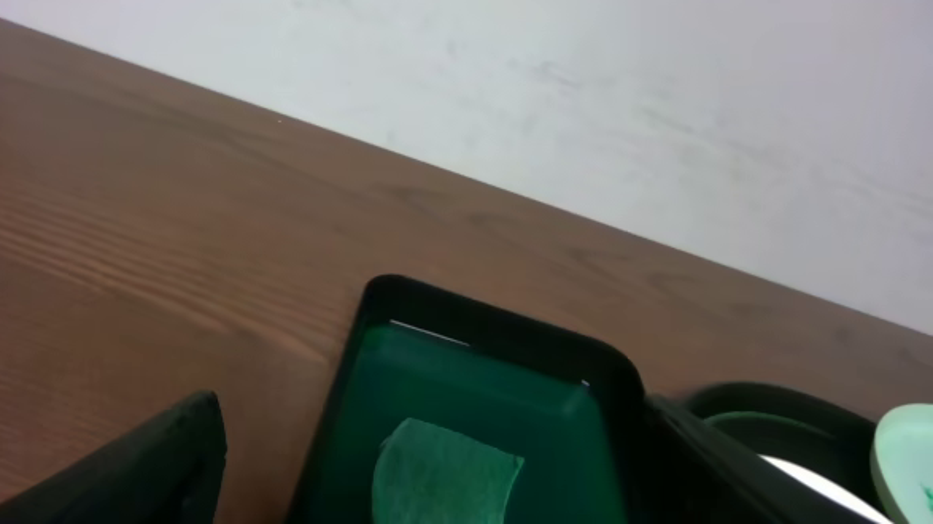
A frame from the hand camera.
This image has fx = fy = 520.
How far would my fingertips travel in a straight line to get to the sponge in metres? A rough figure will do. Number only.
Answer: 0.17
Along the gripper's pointing direction, how far is the fingertip plane from the tray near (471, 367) in metres? A rough figure will do. Number only.
Answer: 0.21
teleop check: sideways distance from claw to the tray in metres? A rough figure will do.
Answer: 0.03 right
